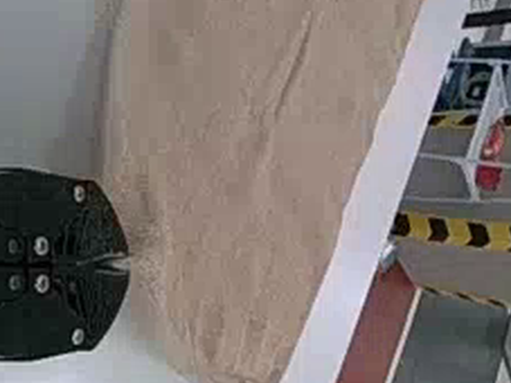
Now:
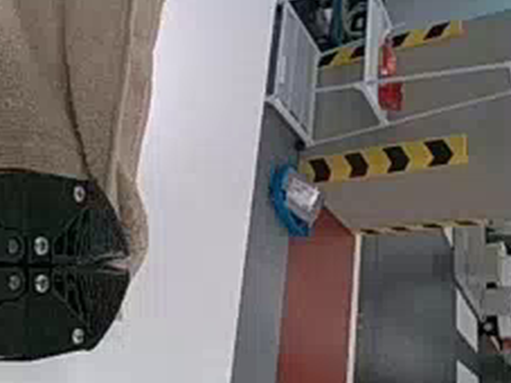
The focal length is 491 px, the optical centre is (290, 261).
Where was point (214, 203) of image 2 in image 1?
[330, 335]
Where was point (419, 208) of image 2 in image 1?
[490, 286]
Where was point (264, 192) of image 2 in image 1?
hidden
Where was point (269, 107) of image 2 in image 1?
hidden
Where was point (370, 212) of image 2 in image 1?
[439, 276]
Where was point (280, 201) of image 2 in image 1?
hidden
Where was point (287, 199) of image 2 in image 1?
hidden
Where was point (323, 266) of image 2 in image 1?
[378, 313]
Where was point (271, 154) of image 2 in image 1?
hidden
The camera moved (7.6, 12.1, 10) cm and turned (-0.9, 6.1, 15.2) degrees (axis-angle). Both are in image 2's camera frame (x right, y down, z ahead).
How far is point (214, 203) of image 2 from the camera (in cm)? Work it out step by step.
In image 1: (330, 335)
Lens distortion: small
Without the rotation = (330, 335) rotated by (0.9, -6.1, -15.2) degrees = (295, 321)
Disparity in y = 321 - 203 = 118 px
Pixels from centre = 321 - 261 = 60 px
Depth = (focal length × move down - pixels from centre × move ahead) / disparity = (491 × 12.1 - 60 × 10) / 118 = (5941.1 - 600) / 118 = 5341.1 / 118 = 45.3 cm
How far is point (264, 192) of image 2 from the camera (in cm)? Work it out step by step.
In image 1: hidden, so can't triangulate
Depth by eye ≈ 214.6 cm
